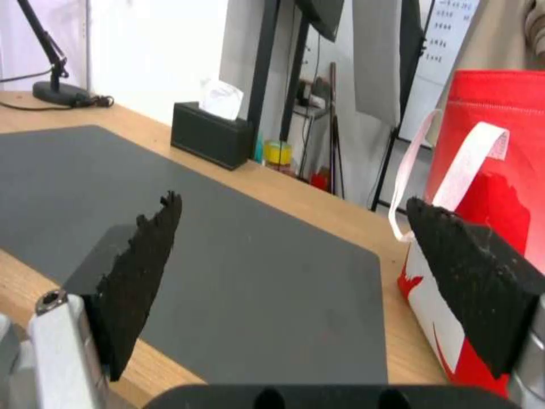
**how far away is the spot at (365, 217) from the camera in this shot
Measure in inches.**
29 inches

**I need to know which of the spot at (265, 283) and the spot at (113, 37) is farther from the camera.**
the spot at (113, 37)

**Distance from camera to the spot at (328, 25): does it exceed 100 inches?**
no

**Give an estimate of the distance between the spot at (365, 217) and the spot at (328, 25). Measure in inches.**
38 inches

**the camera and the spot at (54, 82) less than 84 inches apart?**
yes

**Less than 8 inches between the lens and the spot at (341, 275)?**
no

